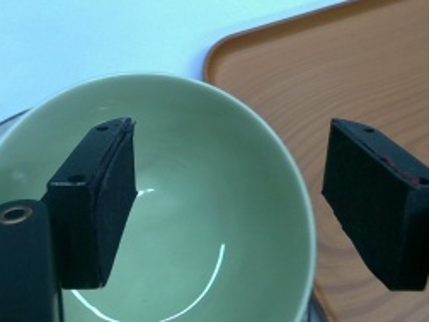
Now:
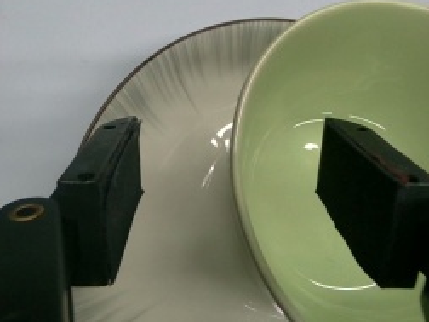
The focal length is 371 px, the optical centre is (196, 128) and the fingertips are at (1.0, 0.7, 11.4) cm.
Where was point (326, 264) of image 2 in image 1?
[141, 305]
